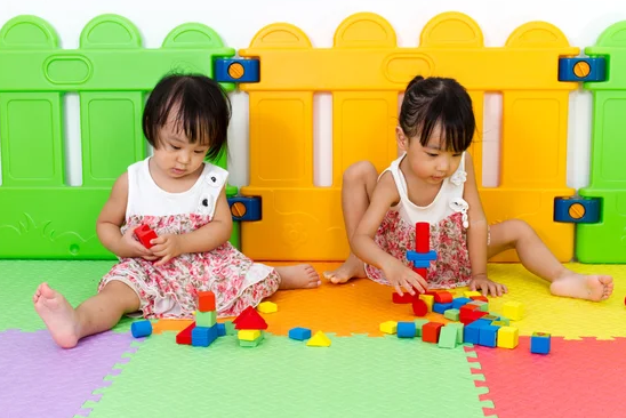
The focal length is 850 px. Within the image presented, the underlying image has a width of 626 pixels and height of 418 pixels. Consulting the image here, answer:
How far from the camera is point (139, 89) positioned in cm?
191

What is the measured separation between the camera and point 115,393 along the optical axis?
112 centimetres

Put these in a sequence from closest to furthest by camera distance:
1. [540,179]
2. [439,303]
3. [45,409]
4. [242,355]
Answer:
[45,409], [242,355], [439,303], [540,179]

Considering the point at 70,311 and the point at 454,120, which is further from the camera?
the point at 454,120

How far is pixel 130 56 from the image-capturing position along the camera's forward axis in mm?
1903

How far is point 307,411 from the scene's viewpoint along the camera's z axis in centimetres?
105

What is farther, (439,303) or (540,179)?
(540,179)

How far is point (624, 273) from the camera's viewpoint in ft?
5.98

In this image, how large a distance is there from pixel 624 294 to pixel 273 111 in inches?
33.0

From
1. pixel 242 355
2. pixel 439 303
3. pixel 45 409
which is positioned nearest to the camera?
pixel 45 409

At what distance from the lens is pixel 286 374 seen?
3.90 ft

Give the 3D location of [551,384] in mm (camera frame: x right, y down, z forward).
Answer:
(324, 239, 1148)

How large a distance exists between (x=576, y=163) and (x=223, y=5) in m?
0.90

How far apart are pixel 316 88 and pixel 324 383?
2.95ft

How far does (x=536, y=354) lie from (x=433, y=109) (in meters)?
0.52

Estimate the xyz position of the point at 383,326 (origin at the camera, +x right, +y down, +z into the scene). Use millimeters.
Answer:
(115, 192, 1385)

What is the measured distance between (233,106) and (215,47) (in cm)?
14

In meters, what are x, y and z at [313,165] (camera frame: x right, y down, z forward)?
(0.00, -0.10, 1.95)

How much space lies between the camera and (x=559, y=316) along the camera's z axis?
4.85 ft

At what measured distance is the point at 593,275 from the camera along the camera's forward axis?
1569 millimetres

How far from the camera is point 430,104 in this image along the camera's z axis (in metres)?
1.58

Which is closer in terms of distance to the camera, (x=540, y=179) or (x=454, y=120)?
(x=454, y=120)

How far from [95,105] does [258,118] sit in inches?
14.7
